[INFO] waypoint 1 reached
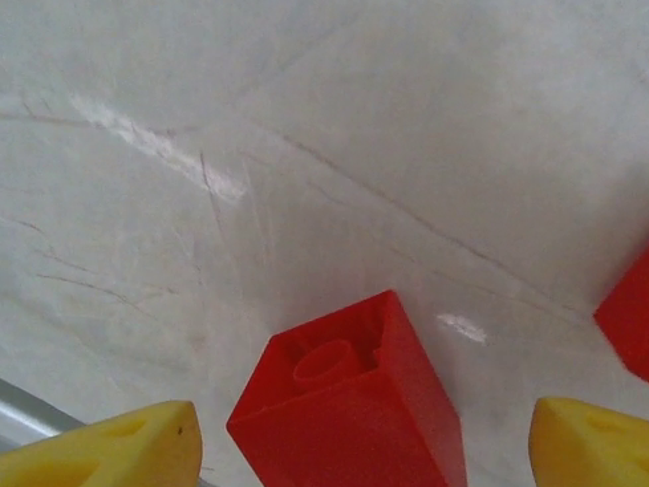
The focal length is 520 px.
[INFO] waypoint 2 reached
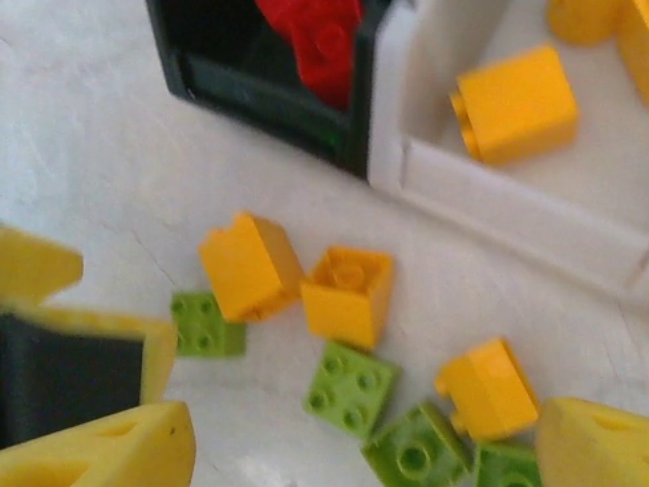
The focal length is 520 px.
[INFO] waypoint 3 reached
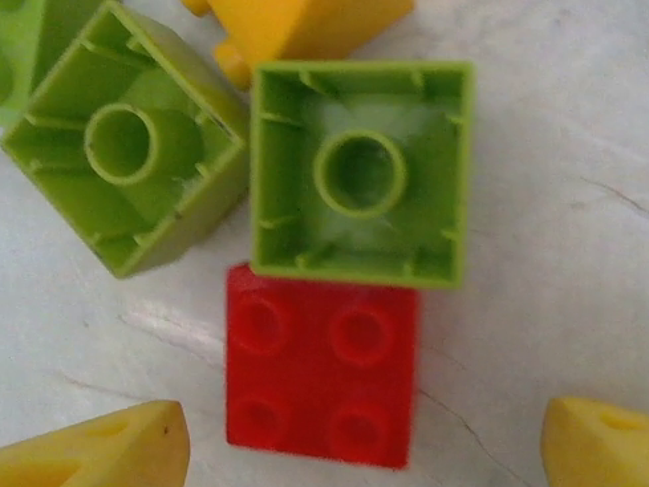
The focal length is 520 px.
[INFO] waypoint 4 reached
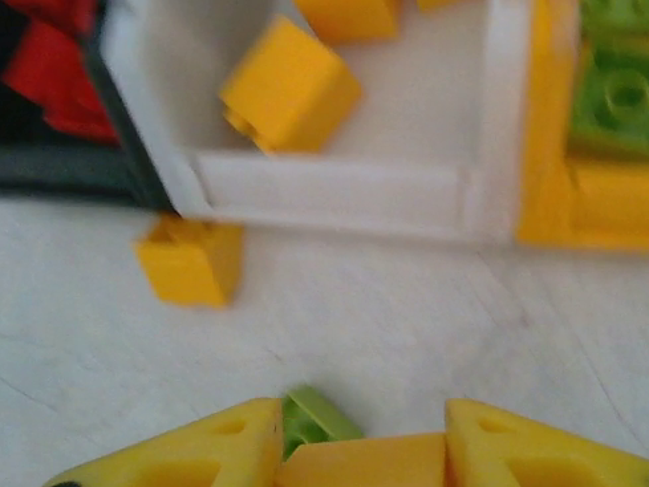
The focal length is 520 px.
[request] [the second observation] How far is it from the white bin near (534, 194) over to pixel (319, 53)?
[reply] 4.3 inches.
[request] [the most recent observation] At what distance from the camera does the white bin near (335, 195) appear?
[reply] 6.7 inches.
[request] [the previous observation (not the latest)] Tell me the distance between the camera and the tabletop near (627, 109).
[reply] 3.3 inches.
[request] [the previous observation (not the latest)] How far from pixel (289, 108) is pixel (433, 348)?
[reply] 2.0 inches.
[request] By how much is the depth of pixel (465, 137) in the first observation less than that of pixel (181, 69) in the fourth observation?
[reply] 3.0 inches.
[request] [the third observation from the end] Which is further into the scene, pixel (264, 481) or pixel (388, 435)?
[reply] Pixel (264, 481).
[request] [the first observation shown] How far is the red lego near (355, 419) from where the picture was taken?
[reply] 3.6 inches.
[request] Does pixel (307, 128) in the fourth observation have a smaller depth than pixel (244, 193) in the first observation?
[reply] No.
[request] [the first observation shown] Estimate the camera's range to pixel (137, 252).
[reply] 4.8 inches.
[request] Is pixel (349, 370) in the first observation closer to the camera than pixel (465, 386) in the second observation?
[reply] Yes.
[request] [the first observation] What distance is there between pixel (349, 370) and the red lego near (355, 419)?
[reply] 0.4 inches.
